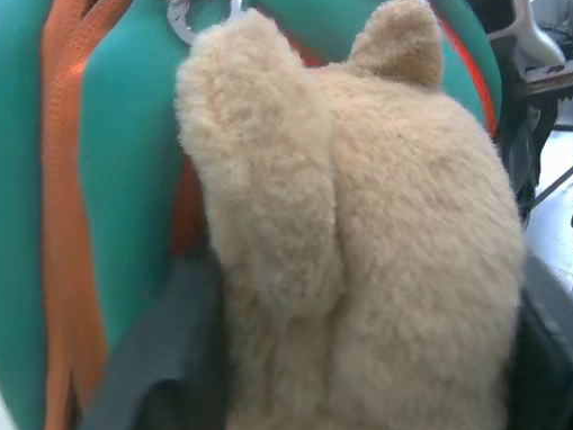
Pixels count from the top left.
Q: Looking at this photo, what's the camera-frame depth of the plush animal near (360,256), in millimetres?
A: Maybe 66 millimetres.
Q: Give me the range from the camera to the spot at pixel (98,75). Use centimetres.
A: Looks like 8.4 centimetres.
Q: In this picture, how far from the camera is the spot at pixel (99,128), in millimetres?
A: About 84 millimetres from the camera.
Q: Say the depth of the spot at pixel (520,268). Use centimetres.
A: The depth is 7.0 centimetres.
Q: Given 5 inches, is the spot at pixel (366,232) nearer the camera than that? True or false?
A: True
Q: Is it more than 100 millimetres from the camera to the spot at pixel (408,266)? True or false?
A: False
